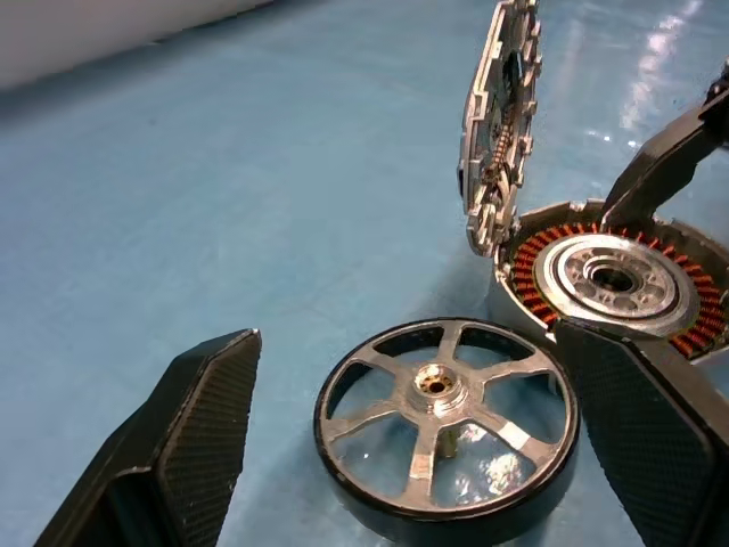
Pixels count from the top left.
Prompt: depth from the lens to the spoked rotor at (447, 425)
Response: 133 mm

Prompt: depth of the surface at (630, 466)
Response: 77 mm

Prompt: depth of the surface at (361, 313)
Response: 212 mm

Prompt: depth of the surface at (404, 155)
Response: 312 mm

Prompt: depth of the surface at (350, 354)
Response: 165 mm

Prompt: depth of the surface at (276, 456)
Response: 165 mm

